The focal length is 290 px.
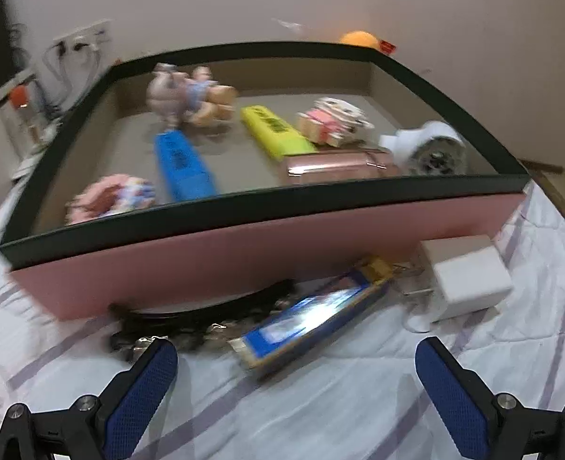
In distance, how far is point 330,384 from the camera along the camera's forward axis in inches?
4.25

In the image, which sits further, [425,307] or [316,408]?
[425,307]

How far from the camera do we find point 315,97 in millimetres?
282

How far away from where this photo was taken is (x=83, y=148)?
0.578 ft

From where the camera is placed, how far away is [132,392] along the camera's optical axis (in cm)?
7.0

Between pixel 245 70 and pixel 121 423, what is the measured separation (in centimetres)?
30.0

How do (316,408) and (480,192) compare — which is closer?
(316,408)

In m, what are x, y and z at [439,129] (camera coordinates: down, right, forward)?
(-0.062, 0.093, 0.150)

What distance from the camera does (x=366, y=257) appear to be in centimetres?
13.4

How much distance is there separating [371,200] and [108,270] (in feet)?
0.35

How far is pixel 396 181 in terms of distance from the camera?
0.351 feet

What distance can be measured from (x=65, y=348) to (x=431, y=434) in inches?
6.95

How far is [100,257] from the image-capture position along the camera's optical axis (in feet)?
0.31

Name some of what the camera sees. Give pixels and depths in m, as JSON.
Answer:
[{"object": "tray", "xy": [254, 248], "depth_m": 0.112}]

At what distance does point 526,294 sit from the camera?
0.14 m

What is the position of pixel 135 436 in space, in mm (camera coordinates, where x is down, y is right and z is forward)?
(62, -47, 64)

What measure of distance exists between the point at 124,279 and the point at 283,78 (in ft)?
0.85
